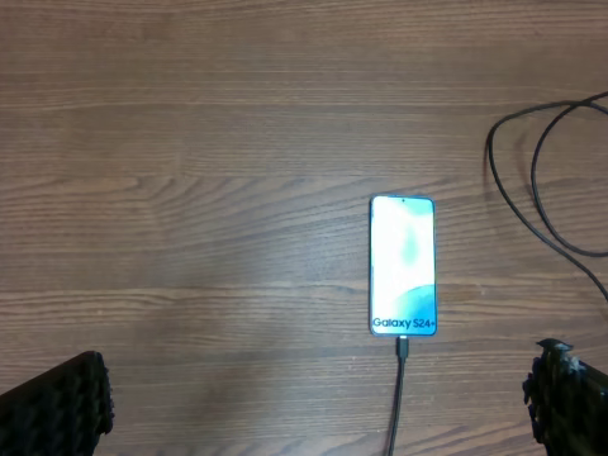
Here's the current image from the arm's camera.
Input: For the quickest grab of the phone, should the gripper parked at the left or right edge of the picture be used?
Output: right
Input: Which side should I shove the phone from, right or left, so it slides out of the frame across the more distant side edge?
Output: right
